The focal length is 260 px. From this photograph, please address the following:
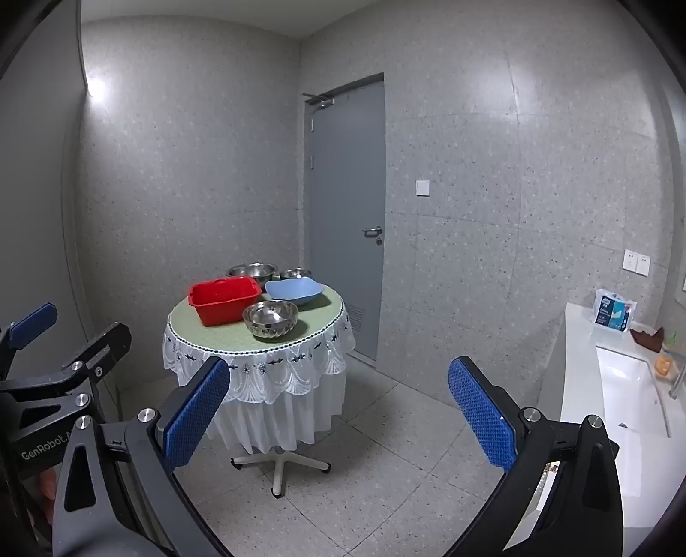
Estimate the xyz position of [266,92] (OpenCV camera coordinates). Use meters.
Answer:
(-0.598, -1.586, 1.700)

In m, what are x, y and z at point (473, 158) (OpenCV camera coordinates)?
(0.699, -0.659, 1.139)

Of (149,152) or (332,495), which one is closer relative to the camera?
(332,495)

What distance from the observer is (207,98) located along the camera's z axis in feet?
4.574

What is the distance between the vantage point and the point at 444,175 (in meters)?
1.283

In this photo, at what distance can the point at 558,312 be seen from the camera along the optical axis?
969 millimetres

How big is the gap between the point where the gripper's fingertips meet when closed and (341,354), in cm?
62.5

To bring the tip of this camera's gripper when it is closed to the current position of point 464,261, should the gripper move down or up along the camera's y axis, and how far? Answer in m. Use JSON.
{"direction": "up", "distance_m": 0.162}

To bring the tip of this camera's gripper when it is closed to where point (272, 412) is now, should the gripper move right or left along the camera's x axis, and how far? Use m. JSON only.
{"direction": "left", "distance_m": 0.197}

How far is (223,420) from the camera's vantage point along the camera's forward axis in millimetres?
702

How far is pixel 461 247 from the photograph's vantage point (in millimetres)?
1310

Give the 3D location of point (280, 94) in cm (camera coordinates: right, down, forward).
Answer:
(-50.2, -161.8, 179.3)

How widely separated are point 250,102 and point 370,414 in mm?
2456

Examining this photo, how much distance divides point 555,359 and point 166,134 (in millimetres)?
2607

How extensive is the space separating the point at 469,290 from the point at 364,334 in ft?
3.094

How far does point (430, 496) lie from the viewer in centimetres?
95.1

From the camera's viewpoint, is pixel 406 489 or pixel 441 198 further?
pixel 441 198

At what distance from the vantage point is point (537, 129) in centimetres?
84.2

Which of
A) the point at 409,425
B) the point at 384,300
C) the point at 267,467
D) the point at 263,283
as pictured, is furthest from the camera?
the point at 384,300

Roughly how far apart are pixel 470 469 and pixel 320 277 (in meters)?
1.859

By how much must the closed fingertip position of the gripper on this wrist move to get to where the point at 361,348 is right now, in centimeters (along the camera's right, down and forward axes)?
(17.4, 47.6, 196.0)

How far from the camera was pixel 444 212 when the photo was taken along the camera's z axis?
133.7 cm

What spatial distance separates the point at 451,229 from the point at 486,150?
1.600 ft

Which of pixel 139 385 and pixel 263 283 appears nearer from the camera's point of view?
pixel 263 283

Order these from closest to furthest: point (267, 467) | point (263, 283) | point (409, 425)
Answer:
point (263, 283), point (267, 467), point (409, 425)

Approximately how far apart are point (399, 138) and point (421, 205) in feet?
1.492

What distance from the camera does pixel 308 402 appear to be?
712 mm
